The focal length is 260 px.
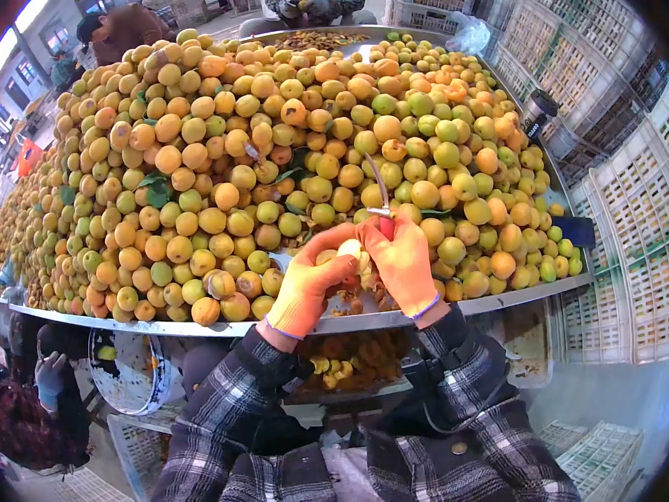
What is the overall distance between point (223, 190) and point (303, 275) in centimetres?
22.1

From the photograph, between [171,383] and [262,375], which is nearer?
[262,375]

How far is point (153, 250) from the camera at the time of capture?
1.176 feet

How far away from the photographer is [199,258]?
39.0 centimetres

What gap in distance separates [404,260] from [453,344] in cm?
12.9

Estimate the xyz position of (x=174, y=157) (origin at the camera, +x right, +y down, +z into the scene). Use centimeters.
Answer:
(-26.7, -15.9, 35.1)

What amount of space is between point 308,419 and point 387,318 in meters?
0.533

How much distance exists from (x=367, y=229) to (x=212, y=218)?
27.3 cm

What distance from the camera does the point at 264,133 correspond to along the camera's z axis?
40.1 cm

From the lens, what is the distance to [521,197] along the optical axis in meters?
0.451

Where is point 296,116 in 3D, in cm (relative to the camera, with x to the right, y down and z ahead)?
(-6.6, -23.8, 40.7)

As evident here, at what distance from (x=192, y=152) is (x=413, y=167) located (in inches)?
14.80

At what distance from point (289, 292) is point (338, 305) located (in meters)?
0.167

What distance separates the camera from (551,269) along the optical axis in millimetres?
413

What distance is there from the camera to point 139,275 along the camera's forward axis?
0.374 meters

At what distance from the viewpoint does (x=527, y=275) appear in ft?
1.361

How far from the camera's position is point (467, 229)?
1.334 feet

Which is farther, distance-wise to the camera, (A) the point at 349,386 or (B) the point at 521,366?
(B) the point at 521,366

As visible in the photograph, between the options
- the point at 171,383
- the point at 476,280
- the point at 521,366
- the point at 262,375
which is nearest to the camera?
the point at 262,375

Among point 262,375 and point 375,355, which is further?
point 375,355

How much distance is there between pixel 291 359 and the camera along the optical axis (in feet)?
1.066

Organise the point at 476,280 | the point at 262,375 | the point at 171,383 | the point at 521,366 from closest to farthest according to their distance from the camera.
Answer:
the point at 262,375
the point at 476,280
the point at 171,383
the point at 521,366

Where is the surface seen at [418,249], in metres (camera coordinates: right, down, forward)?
(0.098, -0.002, 0.290)
